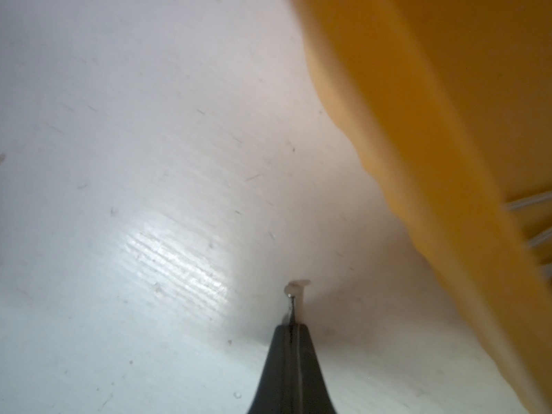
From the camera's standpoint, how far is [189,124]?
76 mm

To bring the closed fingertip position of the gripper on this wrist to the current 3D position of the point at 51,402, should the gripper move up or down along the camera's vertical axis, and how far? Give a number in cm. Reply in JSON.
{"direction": "down", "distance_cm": 2.4}

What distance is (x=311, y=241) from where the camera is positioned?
3.23 inches

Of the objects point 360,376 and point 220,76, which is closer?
point 220,76

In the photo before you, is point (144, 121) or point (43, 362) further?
point (43, 362)

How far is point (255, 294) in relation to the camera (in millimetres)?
87

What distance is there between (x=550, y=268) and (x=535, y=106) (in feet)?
0.18

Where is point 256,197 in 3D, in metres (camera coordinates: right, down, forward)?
(-0.006, -0.003, 0.080)

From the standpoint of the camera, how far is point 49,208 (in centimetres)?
8.3

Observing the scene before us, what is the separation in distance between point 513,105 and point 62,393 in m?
0.19

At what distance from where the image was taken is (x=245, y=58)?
7.1 centimetres

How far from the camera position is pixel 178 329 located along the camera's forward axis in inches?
3.60

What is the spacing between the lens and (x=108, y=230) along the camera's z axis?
8.4cm

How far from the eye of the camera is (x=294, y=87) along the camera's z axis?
7.2cm

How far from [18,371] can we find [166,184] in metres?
0.09

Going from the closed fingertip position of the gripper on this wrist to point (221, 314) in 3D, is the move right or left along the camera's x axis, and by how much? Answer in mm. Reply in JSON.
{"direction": "left", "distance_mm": 27}

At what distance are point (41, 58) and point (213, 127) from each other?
54 millimetres

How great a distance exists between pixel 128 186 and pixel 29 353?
0.249 feet

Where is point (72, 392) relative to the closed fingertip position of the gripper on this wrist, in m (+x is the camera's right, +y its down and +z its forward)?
(-0.088, 0.019, 0.003)

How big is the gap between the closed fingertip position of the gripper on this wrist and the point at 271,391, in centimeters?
3.3

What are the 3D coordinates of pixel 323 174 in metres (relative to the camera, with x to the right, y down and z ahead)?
(0.016, -0.010, 0.077)

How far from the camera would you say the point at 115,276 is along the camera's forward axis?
0.09 m

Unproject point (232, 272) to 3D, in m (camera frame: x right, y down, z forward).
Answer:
(-0.016, 0.022, 0.086)

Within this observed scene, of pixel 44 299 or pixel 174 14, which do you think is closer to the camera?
pixel 174 14
